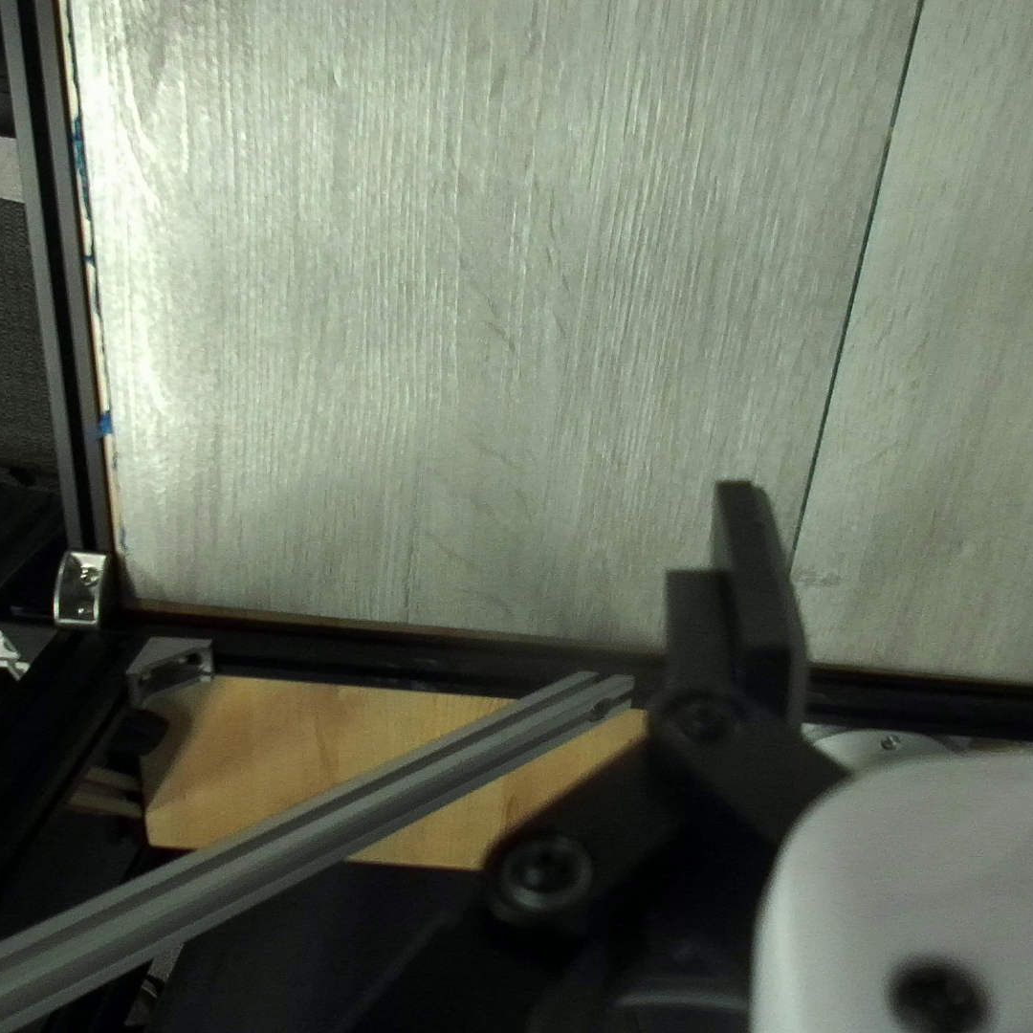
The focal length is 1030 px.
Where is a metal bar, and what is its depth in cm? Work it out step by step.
Location: (172, 912)
Edge pixels: (248, 828), (278, 892)
Apparent size = sqrt((278 - 248)**2 + (892 - 828)**2) = 71 px
Real size ~ 2.5 cm
Depth = focal length * real size / apparent size = 1030 * 2.5 / 71 = 36.3 cm
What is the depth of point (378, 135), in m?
0.393
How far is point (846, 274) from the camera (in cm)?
42.2
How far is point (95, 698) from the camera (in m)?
0.432
